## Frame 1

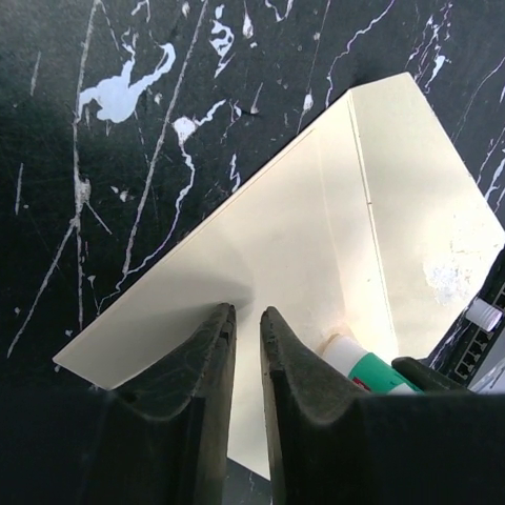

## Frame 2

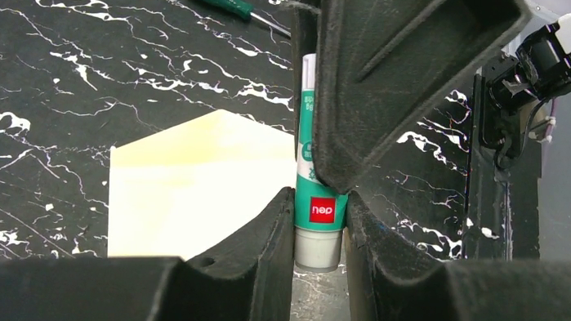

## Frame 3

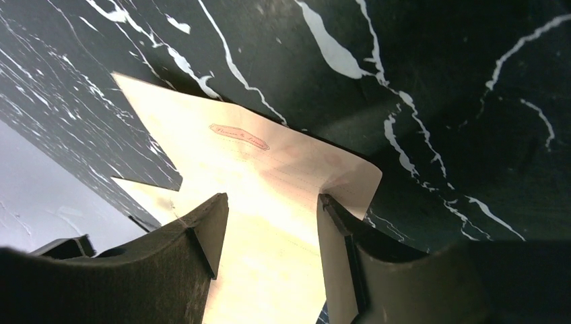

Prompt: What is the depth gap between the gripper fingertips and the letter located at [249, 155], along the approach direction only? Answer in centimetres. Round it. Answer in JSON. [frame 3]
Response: {"result_cm": 2}

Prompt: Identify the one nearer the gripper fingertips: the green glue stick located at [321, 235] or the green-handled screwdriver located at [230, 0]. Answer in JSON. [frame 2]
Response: {"result": "green glue stick"}

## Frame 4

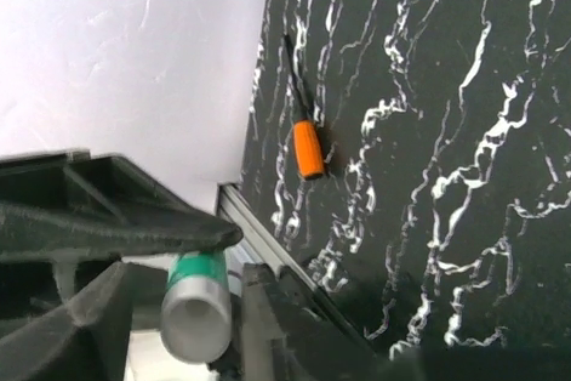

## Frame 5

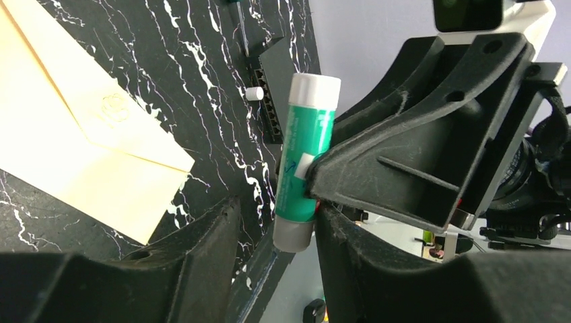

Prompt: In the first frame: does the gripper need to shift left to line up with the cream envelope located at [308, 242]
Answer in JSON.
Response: {"result": false}

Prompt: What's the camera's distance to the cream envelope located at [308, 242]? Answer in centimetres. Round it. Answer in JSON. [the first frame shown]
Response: {"result_cm": 16}

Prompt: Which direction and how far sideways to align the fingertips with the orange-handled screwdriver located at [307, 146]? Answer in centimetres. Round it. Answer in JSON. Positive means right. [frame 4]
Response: {"right_cm": 11}

